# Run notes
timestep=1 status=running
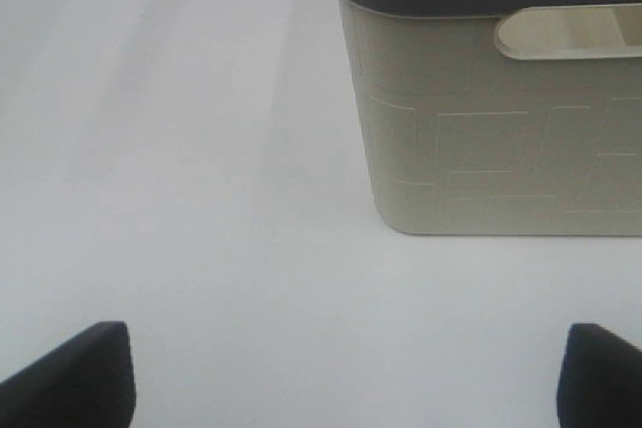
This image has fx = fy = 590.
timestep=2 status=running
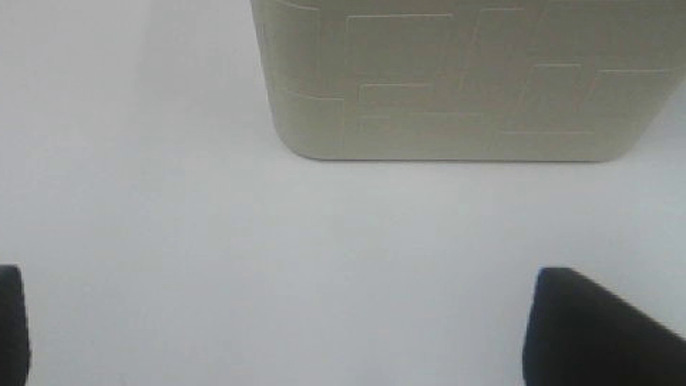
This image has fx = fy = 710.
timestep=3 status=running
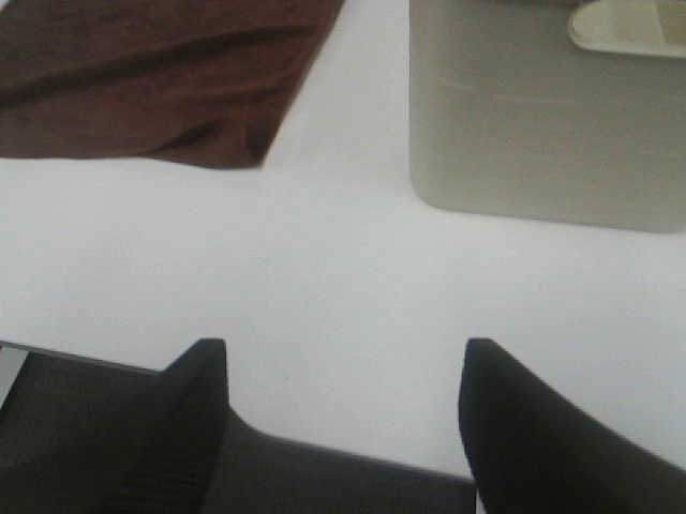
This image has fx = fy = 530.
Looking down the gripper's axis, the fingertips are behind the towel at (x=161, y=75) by 0.402 metres.
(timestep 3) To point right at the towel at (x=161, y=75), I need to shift 0.153 metres to the left and 0.037 metres up.
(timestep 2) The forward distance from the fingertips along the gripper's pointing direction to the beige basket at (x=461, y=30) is 0.151 metres.
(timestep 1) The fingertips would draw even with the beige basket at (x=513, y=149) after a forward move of 0.160 metres.
